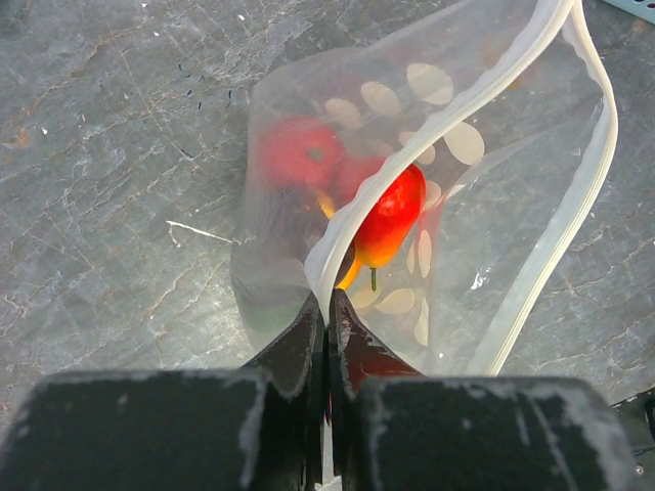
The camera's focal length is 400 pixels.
[request] Give the pixel coordinates of a red fruit.
[reply] [300, 152]
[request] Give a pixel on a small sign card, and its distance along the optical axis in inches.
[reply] I can't see the small sign card here.
[request] The point at [579, 276] — depth? No need to be exact. Answer in a sentence.
[reply] I'd estimate 16 inches.
